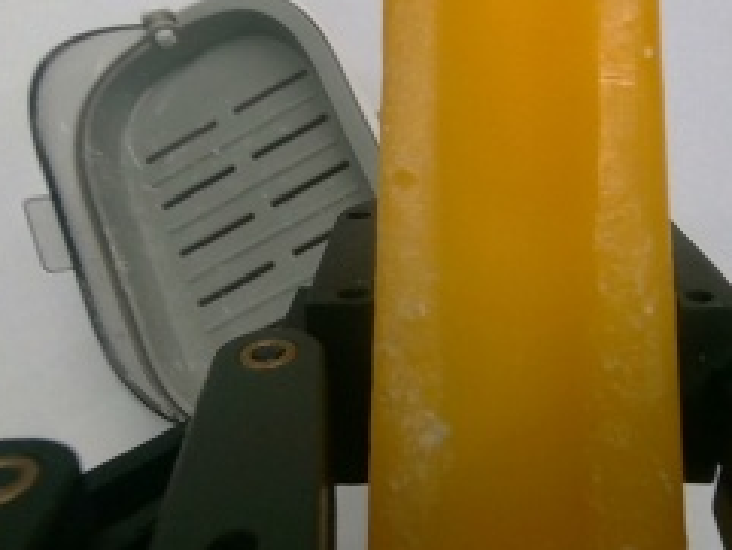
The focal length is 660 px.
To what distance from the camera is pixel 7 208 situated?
9.58 inches

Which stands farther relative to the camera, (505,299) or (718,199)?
(718,199)

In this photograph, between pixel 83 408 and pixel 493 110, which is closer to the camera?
pixel 493 110

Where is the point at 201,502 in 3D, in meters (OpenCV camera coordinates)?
(-0.014, 0.019, 0.058)

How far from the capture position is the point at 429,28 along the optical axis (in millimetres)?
77

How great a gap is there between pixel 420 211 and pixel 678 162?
188 millimetres

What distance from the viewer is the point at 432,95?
0.076 meters

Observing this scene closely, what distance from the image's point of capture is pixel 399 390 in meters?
0.073

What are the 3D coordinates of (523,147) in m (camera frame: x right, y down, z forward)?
(0.018, -0.015, 0.073)

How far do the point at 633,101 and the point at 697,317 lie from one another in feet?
0.090

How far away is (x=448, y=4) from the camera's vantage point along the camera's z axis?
7.7 cm

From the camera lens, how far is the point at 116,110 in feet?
0.698

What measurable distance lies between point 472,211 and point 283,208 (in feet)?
0.420

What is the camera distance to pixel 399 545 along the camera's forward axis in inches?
2.76

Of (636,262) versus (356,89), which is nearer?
(636,262)

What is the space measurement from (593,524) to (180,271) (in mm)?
160

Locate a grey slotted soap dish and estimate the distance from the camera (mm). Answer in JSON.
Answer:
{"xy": [198, 183], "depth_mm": 206}

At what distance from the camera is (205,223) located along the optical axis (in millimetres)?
203

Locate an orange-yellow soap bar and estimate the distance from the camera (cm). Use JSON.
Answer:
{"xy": [526, 132], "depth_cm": 7.4}
